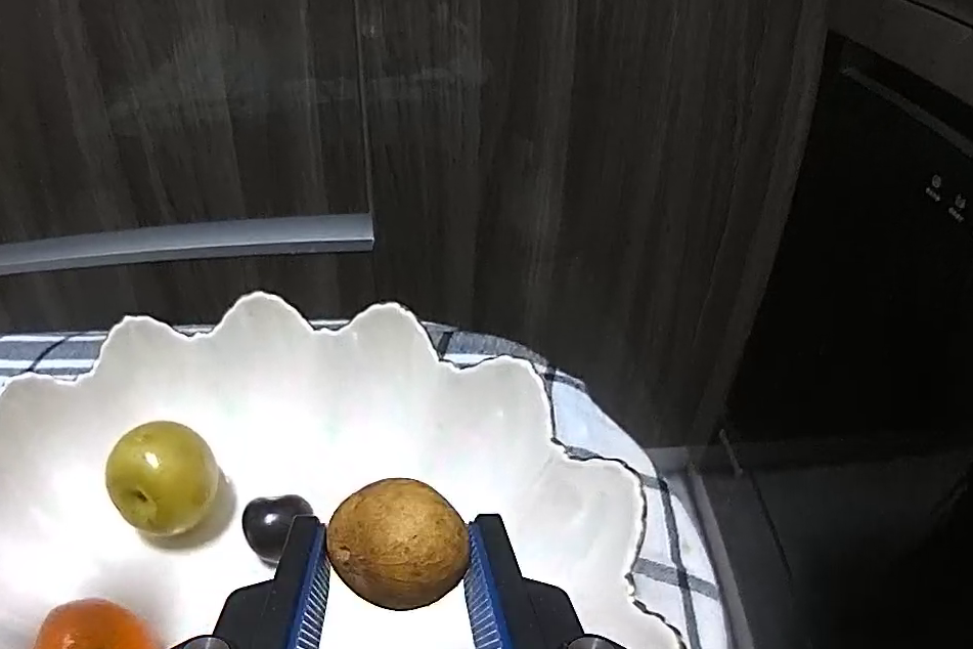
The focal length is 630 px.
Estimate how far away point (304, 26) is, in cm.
46.1
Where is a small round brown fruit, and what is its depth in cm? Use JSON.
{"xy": [398, 543], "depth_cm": 10.6}
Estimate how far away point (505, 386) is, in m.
0.23
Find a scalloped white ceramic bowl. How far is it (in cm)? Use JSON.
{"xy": [285, 366], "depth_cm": 28.0}
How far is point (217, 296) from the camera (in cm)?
64.1
